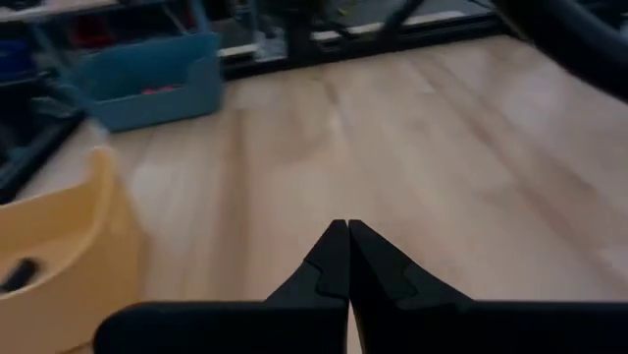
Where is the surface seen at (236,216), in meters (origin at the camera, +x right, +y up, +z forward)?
(-0.073, -0.034, 0.294)

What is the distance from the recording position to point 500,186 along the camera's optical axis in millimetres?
282

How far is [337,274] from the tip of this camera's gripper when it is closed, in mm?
43

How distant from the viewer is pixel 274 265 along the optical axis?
9.78 inches

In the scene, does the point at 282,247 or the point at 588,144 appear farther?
the point at 588,144

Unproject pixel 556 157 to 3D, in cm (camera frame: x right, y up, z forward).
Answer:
(23.1, 2.1, 30.1)

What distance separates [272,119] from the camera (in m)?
0.425

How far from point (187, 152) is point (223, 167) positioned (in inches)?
2.57

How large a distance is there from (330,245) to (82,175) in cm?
41.2

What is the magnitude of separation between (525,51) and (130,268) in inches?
23.53

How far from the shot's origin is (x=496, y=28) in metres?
0.554

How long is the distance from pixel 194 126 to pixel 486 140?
36.6 cm

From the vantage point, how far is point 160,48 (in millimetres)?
500

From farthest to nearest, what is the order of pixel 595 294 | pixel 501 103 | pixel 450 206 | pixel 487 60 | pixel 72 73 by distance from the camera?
pixel 487 60
pixel 72 73
pixel 501 103
pixel 450 206
pixel 595 294

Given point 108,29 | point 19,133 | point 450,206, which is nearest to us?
point 450,206

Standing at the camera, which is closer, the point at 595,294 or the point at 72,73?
the point at 595,294

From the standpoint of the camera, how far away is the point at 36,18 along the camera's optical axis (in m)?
2.178

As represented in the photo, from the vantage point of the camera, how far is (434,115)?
0.384 m

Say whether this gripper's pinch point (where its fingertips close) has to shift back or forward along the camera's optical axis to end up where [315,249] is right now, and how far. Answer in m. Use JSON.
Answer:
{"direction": "back", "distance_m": 0.028}

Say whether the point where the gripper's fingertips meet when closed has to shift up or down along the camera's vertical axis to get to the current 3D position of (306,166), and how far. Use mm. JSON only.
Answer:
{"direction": "up", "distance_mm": 33}

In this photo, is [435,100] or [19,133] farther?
[19,133]

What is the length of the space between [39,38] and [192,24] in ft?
3.701

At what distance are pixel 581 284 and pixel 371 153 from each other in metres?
0.202

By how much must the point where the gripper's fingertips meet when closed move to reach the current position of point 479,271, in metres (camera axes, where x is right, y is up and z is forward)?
(0.105, -0.046, 0.113)

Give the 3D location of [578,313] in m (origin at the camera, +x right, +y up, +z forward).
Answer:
(0.029, -0.014, 0.034)

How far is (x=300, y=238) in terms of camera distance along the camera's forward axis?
0.265 meters

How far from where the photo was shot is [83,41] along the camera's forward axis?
110.30 inches
